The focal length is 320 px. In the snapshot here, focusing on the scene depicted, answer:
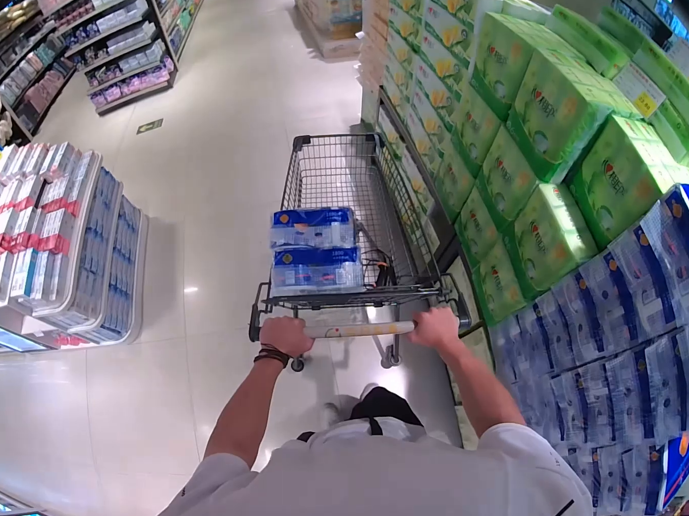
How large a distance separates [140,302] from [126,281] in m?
0.187

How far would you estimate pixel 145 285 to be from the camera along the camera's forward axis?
1685 mm

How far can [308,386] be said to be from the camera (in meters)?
1.502

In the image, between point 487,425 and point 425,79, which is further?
point 425,79

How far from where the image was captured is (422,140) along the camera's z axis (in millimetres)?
1264

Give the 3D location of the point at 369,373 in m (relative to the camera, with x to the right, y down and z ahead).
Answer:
(0.134, 0.580, 1.513)

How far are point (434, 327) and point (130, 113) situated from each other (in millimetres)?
3409

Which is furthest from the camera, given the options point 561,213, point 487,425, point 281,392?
point 281,392

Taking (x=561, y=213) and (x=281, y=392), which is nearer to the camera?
(x=561, y=213)

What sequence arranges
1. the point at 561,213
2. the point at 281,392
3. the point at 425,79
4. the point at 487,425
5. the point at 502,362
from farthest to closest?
the point at 281,392 > the point at 425,79 > the point at 502,362 > the point at 561,213 > the point at 487,425

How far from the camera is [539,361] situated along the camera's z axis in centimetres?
72.2

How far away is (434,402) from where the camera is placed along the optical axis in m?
1.525

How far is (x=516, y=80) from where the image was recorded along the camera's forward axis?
23.66 inches

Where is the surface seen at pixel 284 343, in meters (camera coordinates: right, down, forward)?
(-0.123, 0.179, 0.628)

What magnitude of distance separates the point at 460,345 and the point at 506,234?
16.00 inches

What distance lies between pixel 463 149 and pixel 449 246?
1.347 ft

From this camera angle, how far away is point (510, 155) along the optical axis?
72.1 cm

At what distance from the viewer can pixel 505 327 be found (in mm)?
896

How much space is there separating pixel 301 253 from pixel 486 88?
70.1cm

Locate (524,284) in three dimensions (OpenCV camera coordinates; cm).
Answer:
(50.3, 6.6, 76.7)

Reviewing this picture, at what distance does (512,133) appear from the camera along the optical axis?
0.687 m

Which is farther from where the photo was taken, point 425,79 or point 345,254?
point 425,79

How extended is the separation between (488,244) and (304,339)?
660mm
